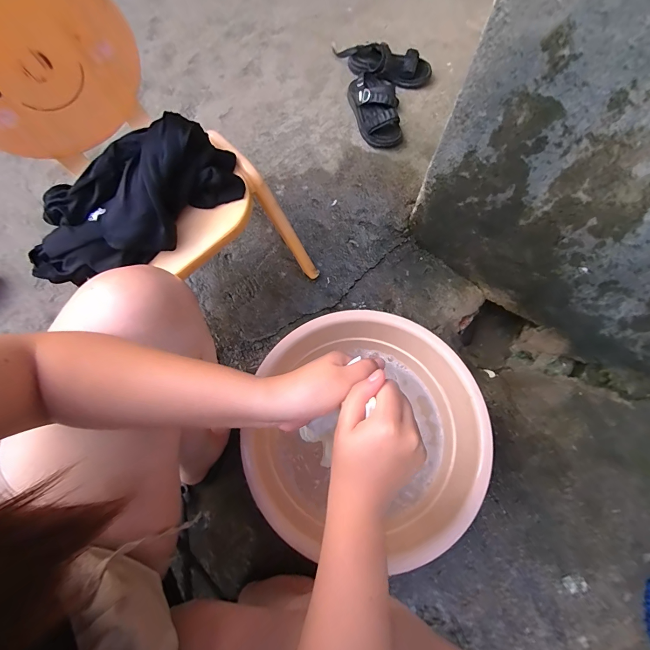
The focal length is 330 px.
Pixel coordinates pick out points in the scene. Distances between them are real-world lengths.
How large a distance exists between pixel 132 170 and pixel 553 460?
3.073 ft

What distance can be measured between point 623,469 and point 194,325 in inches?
33.67

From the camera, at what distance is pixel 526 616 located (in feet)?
1.89

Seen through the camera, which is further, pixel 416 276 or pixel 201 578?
pixel 416 276

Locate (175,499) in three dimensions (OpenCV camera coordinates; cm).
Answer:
(-19.8, 23.0, 43.0)

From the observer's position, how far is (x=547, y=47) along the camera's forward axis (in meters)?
0.42

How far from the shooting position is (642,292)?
0.59 meters

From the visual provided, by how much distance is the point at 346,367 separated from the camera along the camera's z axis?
0.30m

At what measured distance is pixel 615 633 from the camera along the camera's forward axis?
56.1cm

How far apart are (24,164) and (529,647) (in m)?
1.58

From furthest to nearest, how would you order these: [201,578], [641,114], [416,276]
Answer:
[416,276], [201,578], [641,114]

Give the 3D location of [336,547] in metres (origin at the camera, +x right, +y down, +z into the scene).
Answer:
(0.009, 0.181, 0.265)

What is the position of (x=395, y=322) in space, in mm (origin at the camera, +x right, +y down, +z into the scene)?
(141, -5, 655)

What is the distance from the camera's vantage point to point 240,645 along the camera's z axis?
323mm

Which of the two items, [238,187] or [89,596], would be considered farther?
[238,187]

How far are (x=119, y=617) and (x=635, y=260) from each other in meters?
0.84

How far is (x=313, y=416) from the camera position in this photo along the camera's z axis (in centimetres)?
28.6

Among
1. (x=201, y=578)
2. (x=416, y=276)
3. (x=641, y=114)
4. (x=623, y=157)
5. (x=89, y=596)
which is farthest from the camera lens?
(x=416, y=276)

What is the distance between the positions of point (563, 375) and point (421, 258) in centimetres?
45.1

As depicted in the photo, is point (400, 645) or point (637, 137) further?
point (637, 137)

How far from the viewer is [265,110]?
910 mm

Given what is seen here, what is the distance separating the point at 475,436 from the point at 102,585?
56.5 cm

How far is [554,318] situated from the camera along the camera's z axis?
0.75 m
